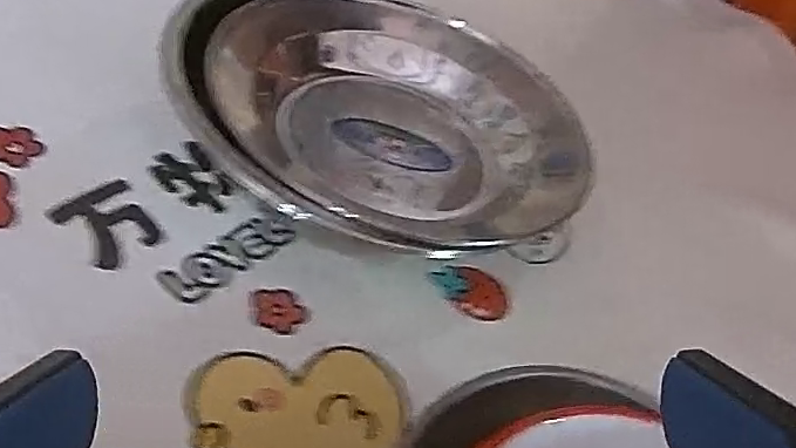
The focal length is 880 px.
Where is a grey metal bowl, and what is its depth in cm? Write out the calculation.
Location: (392, 115)
Edges: (204, 52), (587, 193)
Apparent size = √((587 - 204)² + (193 - 52)²) = 408 px
Real size ≈ 15.5 cm
Depth = focal length × real size / apparent size = 880 × 15.5 / 408 = 33.4 cm
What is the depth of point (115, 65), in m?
0.34
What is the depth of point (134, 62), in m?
0.35
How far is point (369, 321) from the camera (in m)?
0.29
